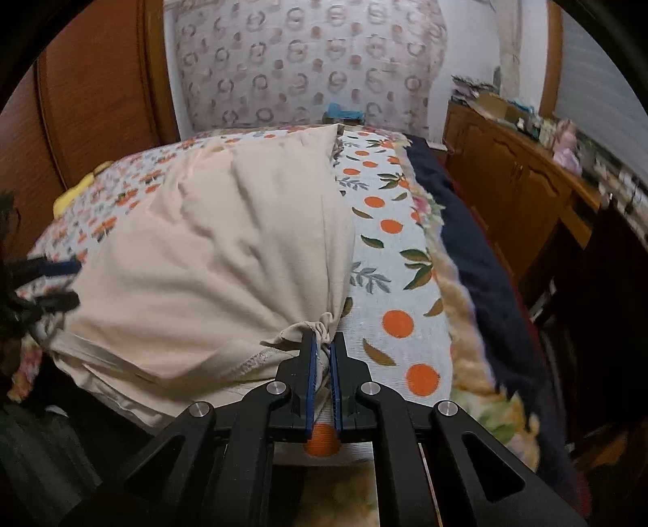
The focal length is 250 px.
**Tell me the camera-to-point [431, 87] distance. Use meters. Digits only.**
1.450

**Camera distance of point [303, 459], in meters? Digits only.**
0.097

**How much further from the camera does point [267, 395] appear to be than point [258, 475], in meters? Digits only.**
0.028

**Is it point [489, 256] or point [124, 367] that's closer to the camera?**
point [124, 367]

